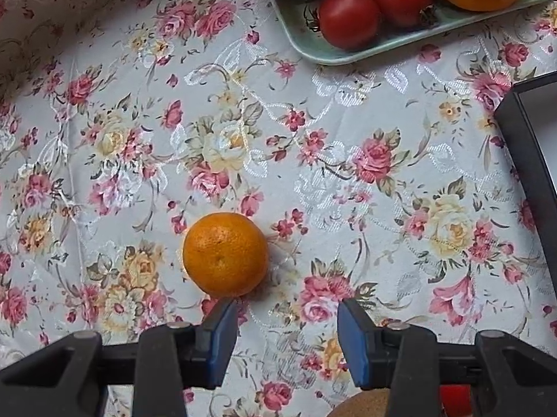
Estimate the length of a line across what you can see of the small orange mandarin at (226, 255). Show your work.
Physical size ≈ 4.1 cm
Edge pixels: (182, 255), (267, 255)
Size in the image = 267 − 182 = 85 px
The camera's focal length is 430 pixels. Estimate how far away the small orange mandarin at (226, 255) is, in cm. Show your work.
Depth = focal length × physical size / size in the image = 430 × 4.1 / 85 = 20.7 cm
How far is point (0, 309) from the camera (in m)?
0.26
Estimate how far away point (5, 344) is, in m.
0.25
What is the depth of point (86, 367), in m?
0.07
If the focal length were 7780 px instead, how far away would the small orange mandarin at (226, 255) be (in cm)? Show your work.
Depth = focal length × physical size / size in the image = 7780 × 4.1 / 85 = 375.3 cm
